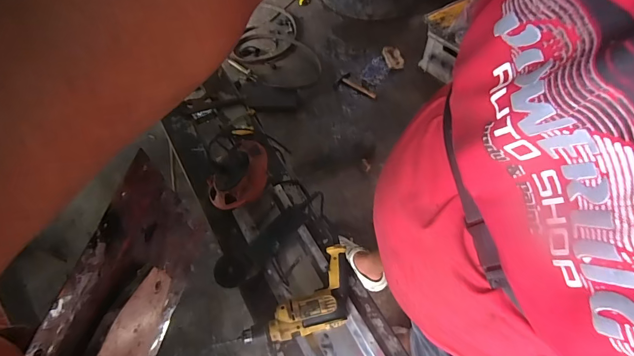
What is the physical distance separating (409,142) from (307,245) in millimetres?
605

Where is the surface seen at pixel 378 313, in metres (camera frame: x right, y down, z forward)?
(0.148, 0.325, 0.856)

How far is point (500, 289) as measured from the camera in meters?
0.276

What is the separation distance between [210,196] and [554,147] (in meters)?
0.880

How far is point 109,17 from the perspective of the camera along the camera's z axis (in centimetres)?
14.7

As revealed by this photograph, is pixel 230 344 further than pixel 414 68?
No

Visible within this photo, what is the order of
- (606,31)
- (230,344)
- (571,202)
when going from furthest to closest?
(230,344), (571,202), (606,31)

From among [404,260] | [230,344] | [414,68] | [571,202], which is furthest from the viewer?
[414,68]

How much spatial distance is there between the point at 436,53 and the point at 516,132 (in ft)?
5.751

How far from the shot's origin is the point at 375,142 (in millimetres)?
1653

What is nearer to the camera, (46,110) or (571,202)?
(46,110)

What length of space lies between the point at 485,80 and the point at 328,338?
0.741 m

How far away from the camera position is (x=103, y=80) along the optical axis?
0.498 ft

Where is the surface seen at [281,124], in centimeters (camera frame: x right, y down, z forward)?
(-16.7, -25.1, 167.3)

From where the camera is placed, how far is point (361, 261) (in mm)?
1294

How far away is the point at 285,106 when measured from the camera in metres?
1.719

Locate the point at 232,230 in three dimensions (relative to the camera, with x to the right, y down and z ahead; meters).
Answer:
(-0.227, 0.141, 0.961)

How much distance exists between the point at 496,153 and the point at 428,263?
12.5 cm

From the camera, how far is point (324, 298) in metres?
0.804

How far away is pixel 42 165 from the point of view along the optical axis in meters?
0.145

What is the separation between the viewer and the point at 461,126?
0.900ft

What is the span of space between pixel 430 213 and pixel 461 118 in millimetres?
91

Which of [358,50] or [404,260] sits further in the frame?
[358,50]
